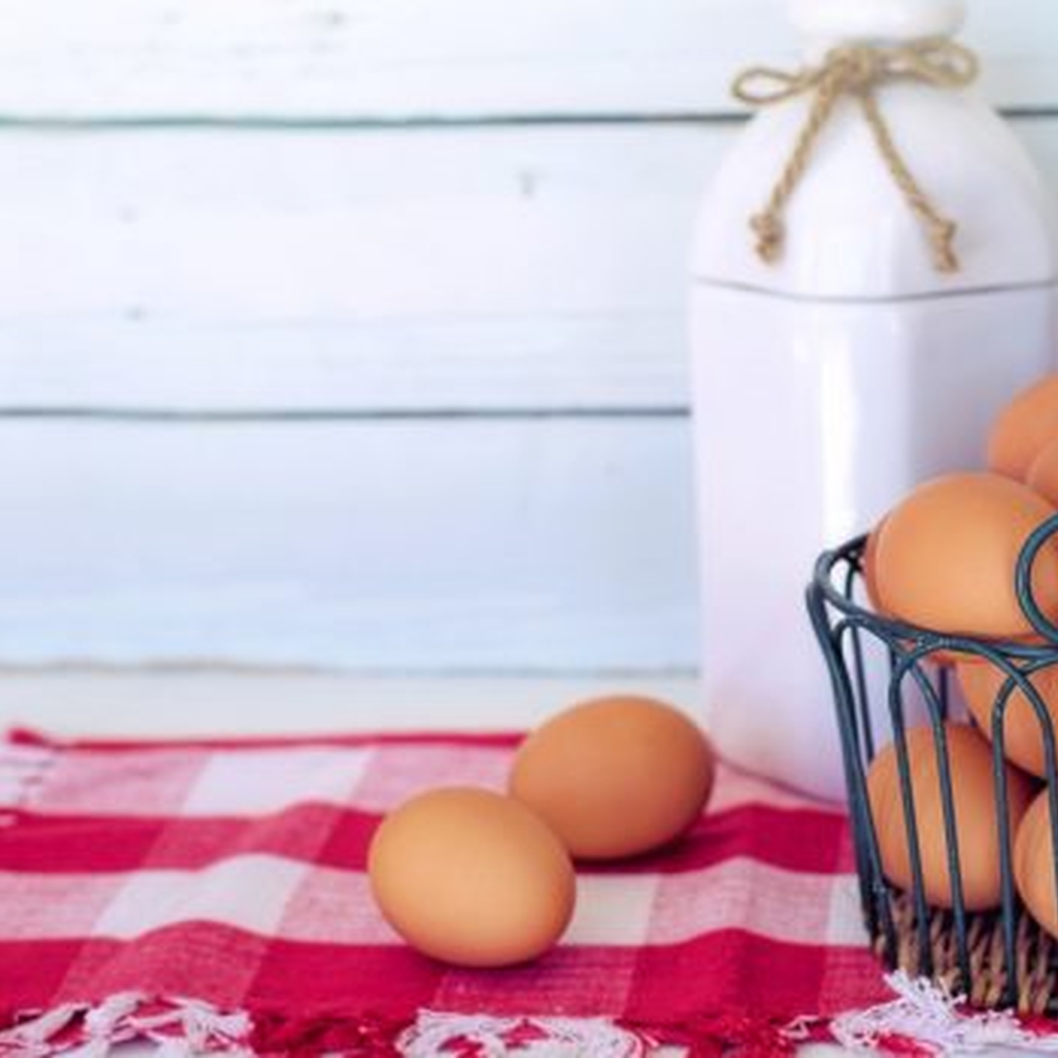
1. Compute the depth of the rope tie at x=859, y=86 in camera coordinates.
approx. 94.2 cm
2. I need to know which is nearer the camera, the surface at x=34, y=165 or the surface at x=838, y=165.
the surface at x=838, y=165
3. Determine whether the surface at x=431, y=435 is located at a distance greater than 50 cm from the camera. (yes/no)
yes
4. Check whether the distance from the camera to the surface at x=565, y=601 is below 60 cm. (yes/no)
no
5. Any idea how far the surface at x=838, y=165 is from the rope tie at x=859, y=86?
approx. 2.3 cm
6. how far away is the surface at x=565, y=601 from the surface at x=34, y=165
approx. 21.1 cm
